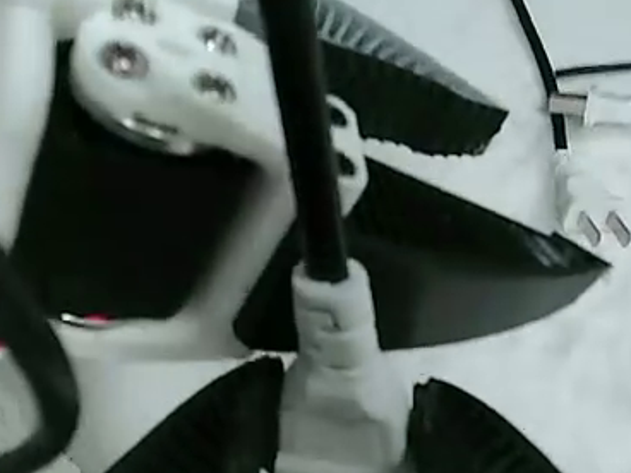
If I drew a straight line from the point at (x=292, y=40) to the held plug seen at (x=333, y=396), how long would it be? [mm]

61mm

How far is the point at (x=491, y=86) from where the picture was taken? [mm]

359mm

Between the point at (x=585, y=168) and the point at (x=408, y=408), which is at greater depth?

the point at (x=585, y=168)

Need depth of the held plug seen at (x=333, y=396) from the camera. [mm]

124mm

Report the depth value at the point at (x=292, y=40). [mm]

87mm

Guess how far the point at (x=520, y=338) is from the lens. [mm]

284mm

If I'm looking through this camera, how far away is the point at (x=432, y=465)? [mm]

115mm

